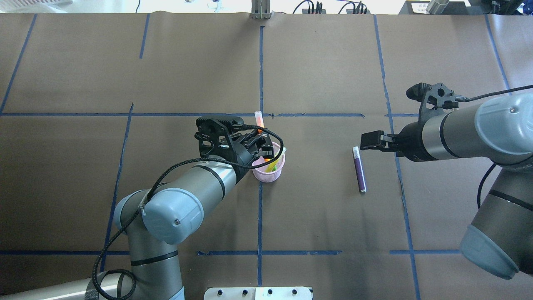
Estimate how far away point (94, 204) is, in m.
0.79
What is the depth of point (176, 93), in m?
0.92
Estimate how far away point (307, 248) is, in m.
0.76
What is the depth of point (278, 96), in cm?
92.3
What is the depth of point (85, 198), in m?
0.80
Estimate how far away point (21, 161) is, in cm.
82.9
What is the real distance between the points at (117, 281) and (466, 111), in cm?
58.6
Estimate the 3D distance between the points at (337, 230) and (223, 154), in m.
0.44
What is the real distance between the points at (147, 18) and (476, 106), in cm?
102.9
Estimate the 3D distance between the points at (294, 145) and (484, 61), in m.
0.72
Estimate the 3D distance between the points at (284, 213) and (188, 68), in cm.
56.1
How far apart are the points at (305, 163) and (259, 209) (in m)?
0.18
